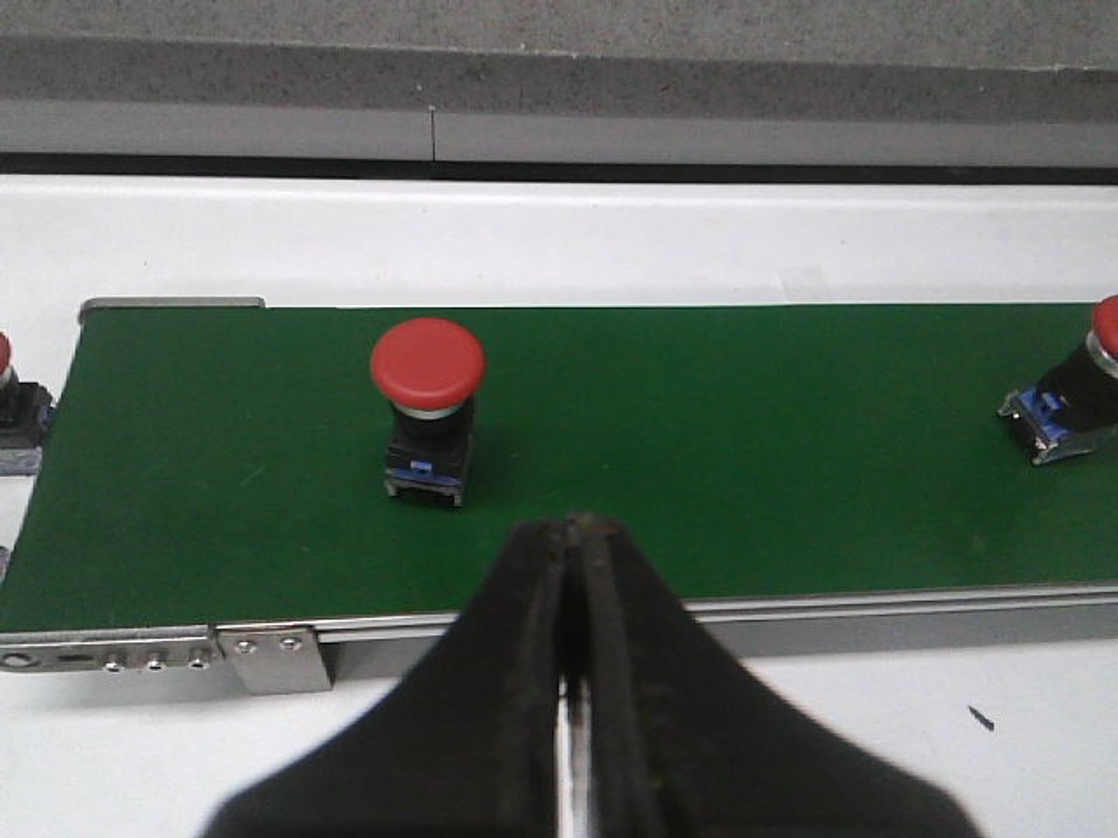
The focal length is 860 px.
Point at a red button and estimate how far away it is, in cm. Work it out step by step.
Location: (428, 358)
Edge pixels: (371, 364), (484, 364)
Size in pixels = 484 - 371 = 113 px
Real size ≈ 3.8 cm
Depth = focal length · real size / size in pixels = 860 · 3.8 / 113 = 28.9 cm
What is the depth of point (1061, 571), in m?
0.349
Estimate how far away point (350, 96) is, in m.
0.493
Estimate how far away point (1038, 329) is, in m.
0.430
